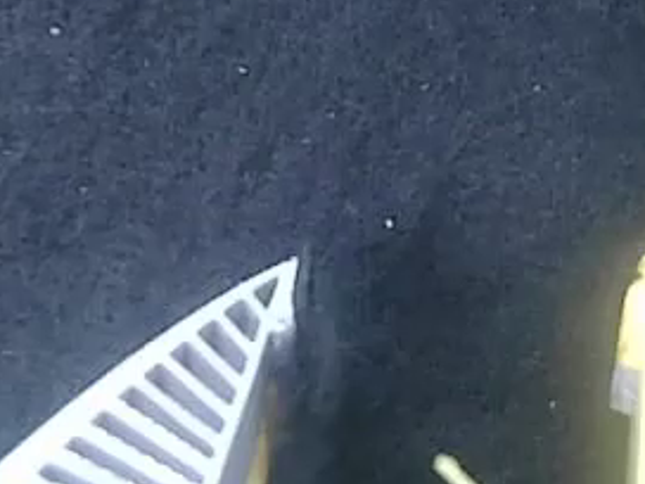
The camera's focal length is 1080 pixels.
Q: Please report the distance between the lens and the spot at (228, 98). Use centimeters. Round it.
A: 16
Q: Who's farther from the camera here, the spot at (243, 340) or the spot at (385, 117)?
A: spot at (385, 117)
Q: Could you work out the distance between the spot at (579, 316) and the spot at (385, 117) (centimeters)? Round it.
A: 4
